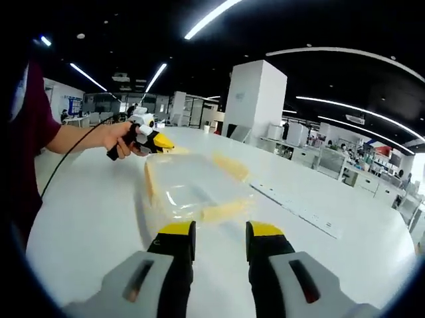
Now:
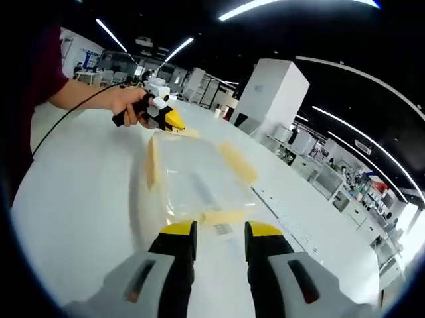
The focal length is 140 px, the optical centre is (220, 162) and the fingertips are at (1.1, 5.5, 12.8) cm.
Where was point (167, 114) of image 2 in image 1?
[155, 138]
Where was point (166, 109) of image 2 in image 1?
[153, 134]
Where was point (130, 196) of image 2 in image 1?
[138, 218]
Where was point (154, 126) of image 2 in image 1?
[147, 152]
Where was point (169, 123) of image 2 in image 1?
[159, 146]
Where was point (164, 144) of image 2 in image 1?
[157, 165]
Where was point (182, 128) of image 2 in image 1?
[171, 147]
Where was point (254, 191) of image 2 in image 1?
[253, 188]
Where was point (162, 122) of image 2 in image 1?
[152, 147]
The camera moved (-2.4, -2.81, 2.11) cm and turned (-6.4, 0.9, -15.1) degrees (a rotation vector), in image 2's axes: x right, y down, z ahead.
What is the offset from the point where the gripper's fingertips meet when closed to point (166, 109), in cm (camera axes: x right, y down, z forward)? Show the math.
In image 1: (153, 134)
Lens distortion: small
Corrected for the turn = (153, 134) rotated by (6.4, -0.9, 15.1) degrees = (160, 99)
Shift in y = 99 - 109 = -10 px
Pixels from centre = 99 - 162 = -63 px
Depth = (focal length × move down - pixels from centre × move ahead) / shift = (140 × (-2.81) - (-63) × 2.11) / (-10) = (-393.4 - (-132.93)) / (-10) = -260.47 / (-10) = 26.0 cm
Right of the camera ≈ -11.3 cm
Down from the camera ≈ -10.9 cm
From the fingertips = (right, down, depth) - fingertips = (-11.3, -10.9, 26.0) - (1.1, 5.5, 12.8) = (-12.4, -16.4, 13.2) cm
Would the fingertips close on that exact spot? no
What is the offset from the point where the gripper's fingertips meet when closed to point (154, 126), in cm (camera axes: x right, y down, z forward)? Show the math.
In image 1: (147, 152)
Lens distortion: small
Corrected for the turn = (147, 152) rotated by (6.4, -0.9, 15.1) degrees = (150, 116)
Shift in y = 116 - 126 = -10 px
Pixels from centre = 116 - 162 = -46 px
Depth = (focal length × move down - pixels from centre × move ahead) / shift = (140 × (-2.81) - (-46) × 2.11) / (-10) = (-393.4 - (-97.06)) / (-10) = -296.34 / (-10) = 29.6 cm
Right of the camera ≈ -15.7 cm
Down from the camera ≈ -8.5 cm
From the fingertips = (right, down, depth) - fingertips = (-15.7, -8.5, 29.6) - (1.1, 5.5, 12.8) = (-16.8, -14.0, 16.8) cm
Would the fingertips close on that exact spot? no
